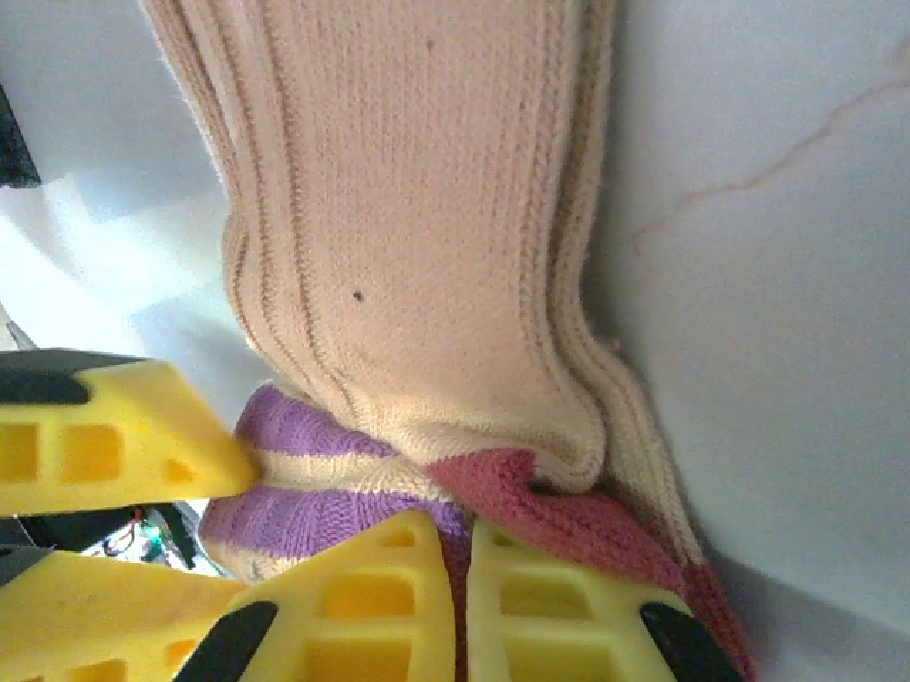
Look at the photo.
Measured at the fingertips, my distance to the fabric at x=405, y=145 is 2.5in.
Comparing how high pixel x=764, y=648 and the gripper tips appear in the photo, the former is lower.
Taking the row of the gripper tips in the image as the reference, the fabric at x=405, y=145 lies above it.
